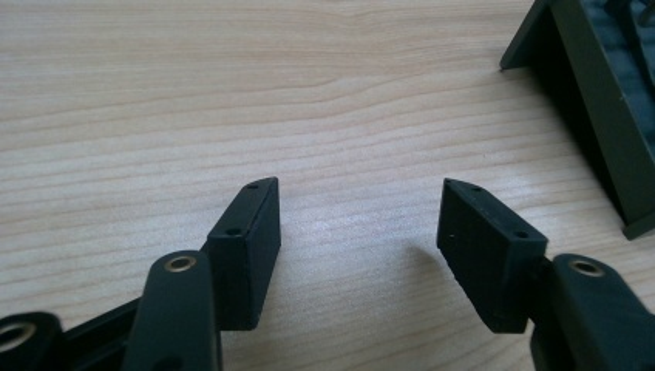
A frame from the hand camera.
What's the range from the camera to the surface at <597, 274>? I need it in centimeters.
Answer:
6.0 cm
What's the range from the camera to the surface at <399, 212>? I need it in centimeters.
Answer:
12.2 cm
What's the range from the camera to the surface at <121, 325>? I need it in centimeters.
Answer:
6.1 cm
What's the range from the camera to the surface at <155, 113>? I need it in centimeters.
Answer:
13.5 cm
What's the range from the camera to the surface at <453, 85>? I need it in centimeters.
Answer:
15.8 cm
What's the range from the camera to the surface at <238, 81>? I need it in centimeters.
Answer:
14.8 cm
